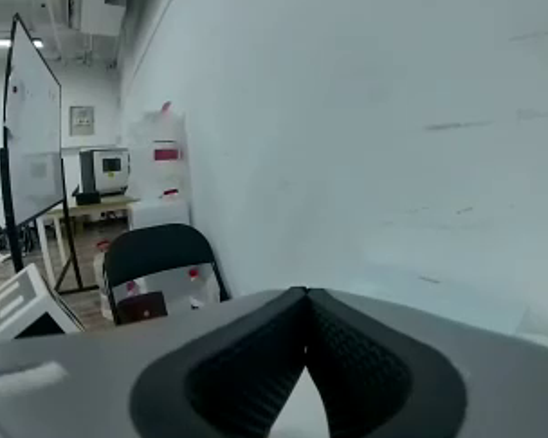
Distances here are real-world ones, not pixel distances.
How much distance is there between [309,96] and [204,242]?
80.0 cm

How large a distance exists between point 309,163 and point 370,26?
325 mm

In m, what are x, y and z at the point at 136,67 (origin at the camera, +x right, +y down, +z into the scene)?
(-1.504, -1.521, 2.470)

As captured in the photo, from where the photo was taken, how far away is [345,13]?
0.436 m

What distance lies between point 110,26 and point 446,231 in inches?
145.52

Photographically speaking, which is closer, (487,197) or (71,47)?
(487,197)

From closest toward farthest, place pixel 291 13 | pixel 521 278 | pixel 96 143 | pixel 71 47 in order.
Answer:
pixel 521 278, pixel 291 13, pixel 71 47, pixel 96 143

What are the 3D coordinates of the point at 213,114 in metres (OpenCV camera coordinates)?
(-0.243, -0.400, 1.008)

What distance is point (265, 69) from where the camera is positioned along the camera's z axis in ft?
2.249

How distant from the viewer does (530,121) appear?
24.7 centimetres

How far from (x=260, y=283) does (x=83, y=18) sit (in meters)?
3.355

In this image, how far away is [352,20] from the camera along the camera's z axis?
427mm

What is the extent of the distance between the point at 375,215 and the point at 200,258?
2.734 ft

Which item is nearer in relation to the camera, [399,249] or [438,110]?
[438,110]

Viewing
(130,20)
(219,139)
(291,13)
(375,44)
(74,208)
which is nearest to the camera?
(375,44)

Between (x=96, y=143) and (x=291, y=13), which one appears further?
(x=96, y=143)

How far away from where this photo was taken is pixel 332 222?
589 mm

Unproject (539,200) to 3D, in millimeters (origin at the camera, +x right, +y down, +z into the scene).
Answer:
(342, -6, 262)

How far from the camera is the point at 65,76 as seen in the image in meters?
3.582

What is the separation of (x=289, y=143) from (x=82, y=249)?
4027 millimetres

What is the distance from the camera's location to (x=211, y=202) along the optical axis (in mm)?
1140

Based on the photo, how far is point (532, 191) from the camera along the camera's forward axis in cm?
26.7

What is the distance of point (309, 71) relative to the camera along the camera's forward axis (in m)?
0.556
